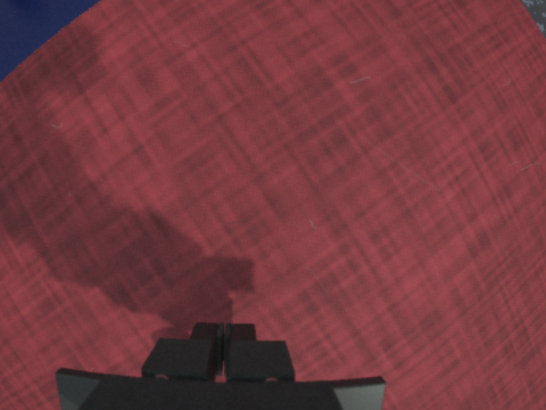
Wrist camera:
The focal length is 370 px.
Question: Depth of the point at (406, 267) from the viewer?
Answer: Around 188 mm.

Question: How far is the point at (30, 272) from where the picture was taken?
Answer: Around 174 mm.

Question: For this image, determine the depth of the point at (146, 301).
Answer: Around 179 mm.

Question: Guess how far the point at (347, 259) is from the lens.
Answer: Around 186 mm.

